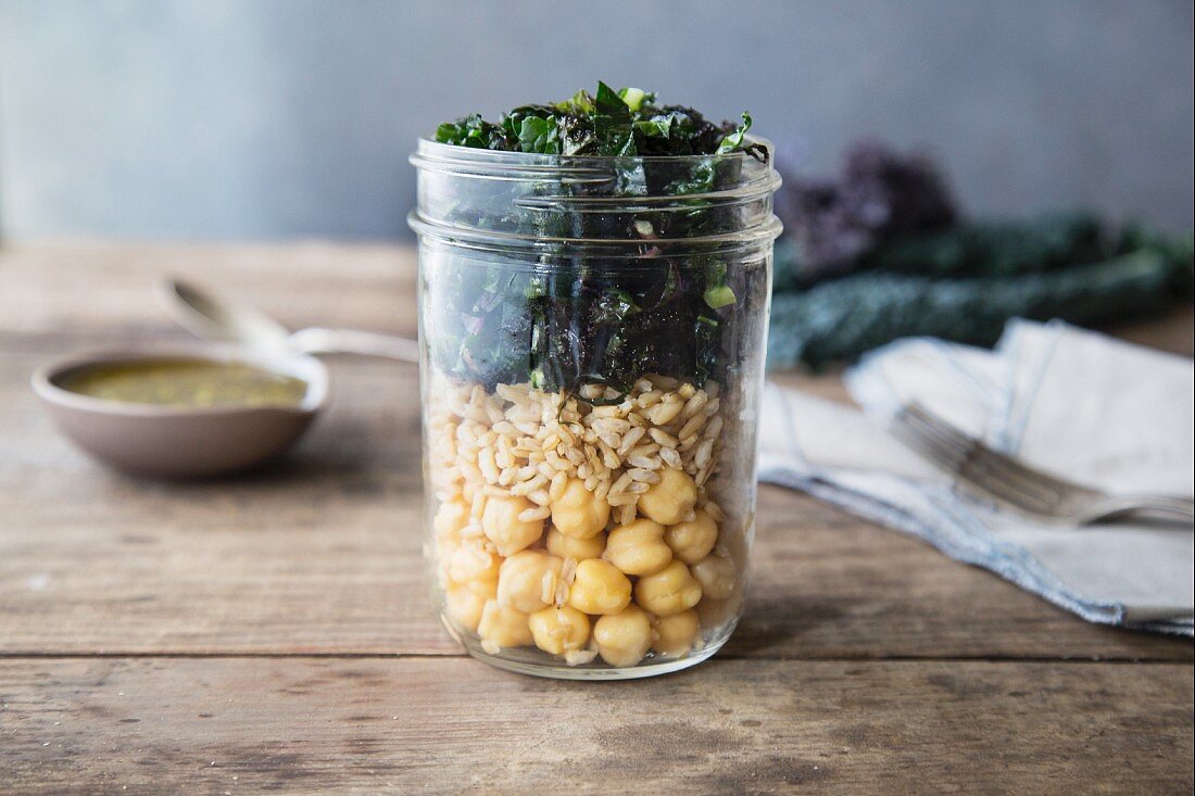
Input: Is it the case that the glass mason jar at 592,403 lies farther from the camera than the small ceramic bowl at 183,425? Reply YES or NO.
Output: NO.
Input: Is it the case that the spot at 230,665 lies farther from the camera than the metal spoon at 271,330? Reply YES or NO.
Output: NO.
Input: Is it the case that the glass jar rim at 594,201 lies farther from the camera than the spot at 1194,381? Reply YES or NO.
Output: NO.
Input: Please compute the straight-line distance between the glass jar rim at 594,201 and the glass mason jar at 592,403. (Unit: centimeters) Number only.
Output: 4.5
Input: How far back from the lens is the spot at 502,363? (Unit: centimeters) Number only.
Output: 36.2
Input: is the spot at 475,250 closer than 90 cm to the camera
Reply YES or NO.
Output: YES.
